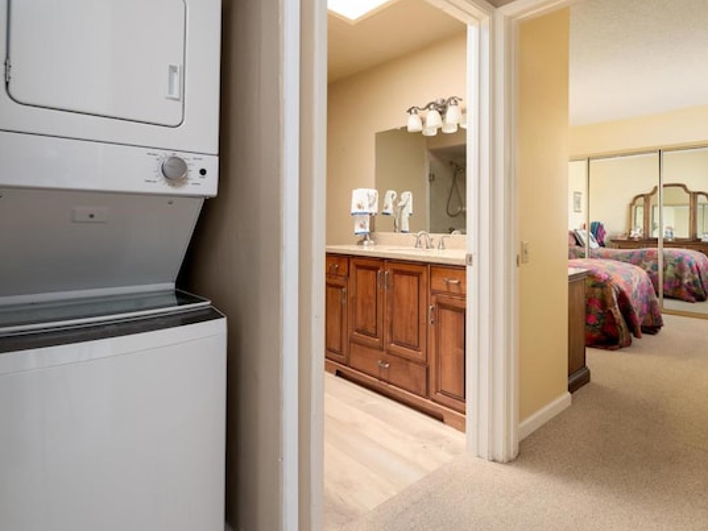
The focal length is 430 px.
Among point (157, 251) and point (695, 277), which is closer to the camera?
point (157, 251)

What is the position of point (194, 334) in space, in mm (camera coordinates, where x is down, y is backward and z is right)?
(167, -1052, -389)

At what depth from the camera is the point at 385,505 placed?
1677 mm

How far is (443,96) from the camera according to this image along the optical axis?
311cm

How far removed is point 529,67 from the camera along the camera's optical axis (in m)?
2.14

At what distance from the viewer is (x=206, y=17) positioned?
109 centimetres

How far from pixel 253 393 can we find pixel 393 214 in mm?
2522

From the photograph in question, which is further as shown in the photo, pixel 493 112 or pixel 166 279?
pixel 493 112

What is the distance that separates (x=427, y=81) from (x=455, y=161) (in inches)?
25.2

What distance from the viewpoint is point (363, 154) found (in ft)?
12.2

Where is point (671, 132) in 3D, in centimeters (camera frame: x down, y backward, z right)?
(-165, -541, 393)

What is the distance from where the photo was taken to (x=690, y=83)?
449 cm

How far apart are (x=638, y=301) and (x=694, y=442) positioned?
2238 mm

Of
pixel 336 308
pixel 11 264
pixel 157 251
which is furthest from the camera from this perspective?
pixel 336 308

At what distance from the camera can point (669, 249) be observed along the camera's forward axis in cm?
548

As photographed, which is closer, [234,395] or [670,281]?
[234,395]

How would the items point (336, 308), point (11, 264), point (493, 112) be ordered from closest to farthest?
1. point (11, 264)
2. point (493, 112)
3. point (336, 308)

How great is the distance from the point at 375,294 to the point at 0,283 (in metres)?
1.89

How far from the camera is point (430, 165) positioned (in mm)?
3350

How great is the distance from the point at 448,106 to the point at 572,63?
188cm

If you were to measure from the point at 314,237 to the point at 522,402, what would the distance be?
5.38 ft

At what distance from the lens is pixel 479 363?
2.00 meters

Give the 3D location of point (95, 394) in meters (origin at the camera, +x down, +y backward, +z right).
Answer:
(0.27, -0.91, -0.54)
